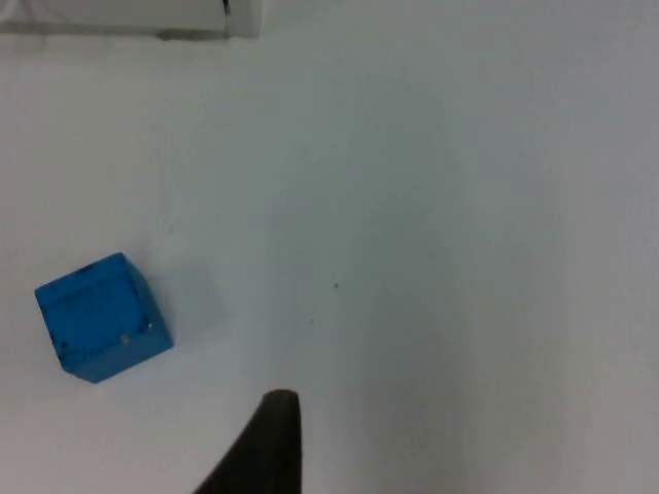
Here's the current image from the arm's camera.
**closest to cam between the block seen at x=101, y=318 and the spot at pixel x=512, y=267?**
The block seen at x=101, y=318

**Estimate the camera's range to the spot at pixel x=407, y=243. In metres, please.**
0.398 m

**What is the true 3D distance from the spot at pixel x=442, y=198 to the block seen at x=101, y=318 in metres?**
0.220 m

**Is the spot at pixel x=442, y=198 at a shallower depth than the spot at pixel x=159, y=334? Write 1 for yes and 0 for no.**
0

